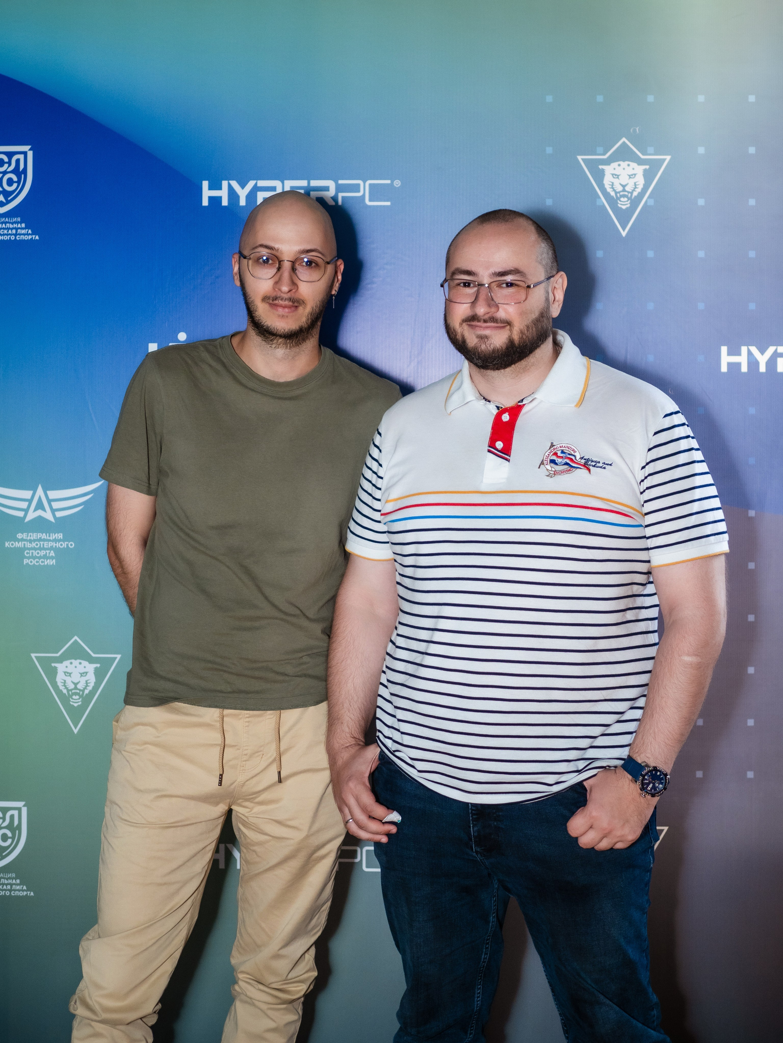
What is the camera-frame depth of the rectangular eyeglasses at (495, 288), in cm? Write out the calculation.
Edges: (443, 281), (549, 280)
Real size across the view ≈ 15.9 cm
Apparent size = √((549 - 443)² + (281 - 280)²) = 106 px
Focal length ≈ 1510 px
Depth = focal length × real size / apparent size = 1510 × 15.9 / 106 = 226.5 cm
